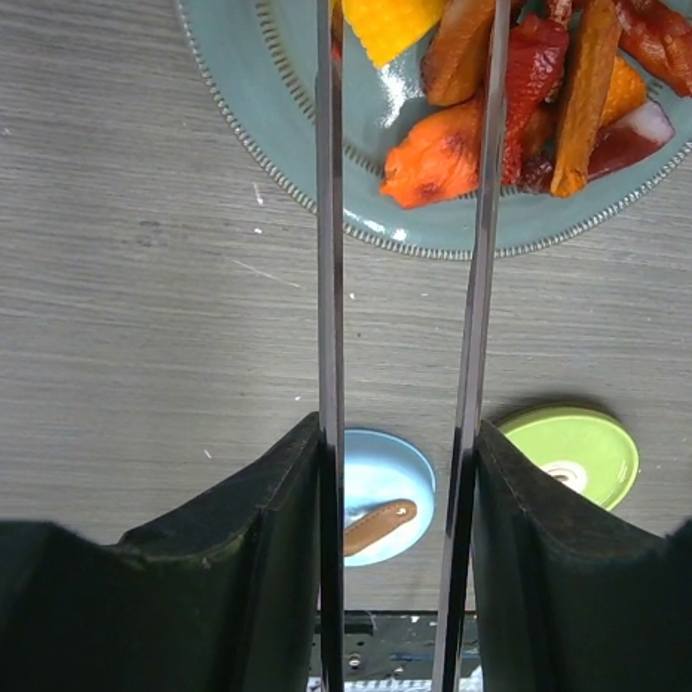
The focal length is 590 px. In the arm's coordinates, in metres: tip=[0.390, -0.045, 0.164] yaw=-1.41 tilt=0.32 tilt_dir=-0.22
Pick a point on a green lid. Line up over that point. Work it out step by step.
Green lid: pixel (579, 446)
Going straight down, the gripper lands at: (364, 238)
Error right in the picture: about 0.130 m
Error up in the picture: about -0.146 m
Picture right, in the arm's axes = (cos(yaw), sin(yaw)) = (cos(-1.41), sin(-1.41)) = (0.160, -0.987)
Picture up, in the arm's axes = (-sin(yaw), cos(yaw)) = (0.987, 0.160)
Move = error right * picture right + error up * picture up = 0.130 * (0.160, -0.987) + (-0.146) * (0.987, 0.160) = (-0.123, -0.152) m
New position = tip + move = (0.390, -0.045) + (-0.123, -0.152) = (0.267, -0.197) m
Length of the move = sqrt((-0.123)^2 + (-0.152)^2) = 0.196 m
Lined up already (within 0.02 m)? 0.196 >= 0.02, so no
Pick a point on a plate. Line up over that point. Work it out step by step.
Plate: pixel (253, 45)
Going straight down, the gripper lands at: (364, 238)
Error right in the picture: about -0.037 m
Error up in the picture: about 0.075 m
Picture right, in the arm's axes = (cos(yaw), sin(yaw)) = (cos(-1.41), sin(-1.41)) = (0.160, -0.987)
Picture up, in the arm's axes = (-sin(yaw), cos(yaw)) = (0.987, 0.160)
Move = error right * picture right + error up * picture up = -0.037 * (0.160, -0.987) + 0.075 * (0.987, 0.160) = (0.068, 0.049) m
New position = tip + move = (0.390, -0.045) + (0.068, 0.049) = (0.458, 0.004) m
Length of the move = sqrt(0.068^2 + 0.049^2) = 0.084 m
Lined up already (within 0.02 m)? 0.084 >= 0.02, so no
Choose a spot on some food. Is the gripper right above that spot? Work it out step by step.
Food: pixel (573, 140)
Going straight down, the gripper lands at: (364, 238)
Error right in the picture: about 0.075 m
Error up in the picture: about 0.048 m
Picture right, in the arm's axes = (cos(yaw), sin(yaw)) = (cos(-1.41), sin(-1.41)) = (0.160, -0.987)
Picture up, in the arm's axes = (-sin(yaw), cos(yaw)) = (0.987, 0.160)
Move = error right * picture right + error up * picture up = 0.075 * (0.160, -0.987) + 0.048 * (0.987, 0.160) = (0.059, -0.066) m
New position = tip + move = (0.390, -0.045) + (0.059, -0.066) = (0.449, -0.111) m
Length of the move = sqrt(0.059^2 + (-0.066)^2) = 0.089 m
Lined up (within 0.02 m)? 0.089 >= 0.02, so no
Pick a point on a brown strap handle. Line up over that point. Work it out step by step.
Brown strap handle: pixel (382, 520)
Going straight down, the gripper lands at: (364, 238)
Error right in the picture: about 0.006 m
Error up in the picture: about -0.181 m
Picture right, in the arm's axes = (cos(yaw), sin(yaw)) = (cos(-1.41), sin(-1.41)) = (0.160, -0.987)
Picture up, in the arm's axes = (-sin(yaw), cos(yaw)) = (0.987, 0.160)
Move = error right * picture right + error up * picture up = 0.006 * (0.160, -0.987) + (-0.181) * (0.987, 0.160) = (-0.178, -0.035) m
New position = tip + move = (0.390, -0.045) + (-0.178, -0.035) = (0.212, -0.080) m
Length of the move = sqrt((-0.178)^2 + (-0.035)^2) = 0.181 m
Lined up already (within 0.02 m)? 0.181 >= 0.02, so no
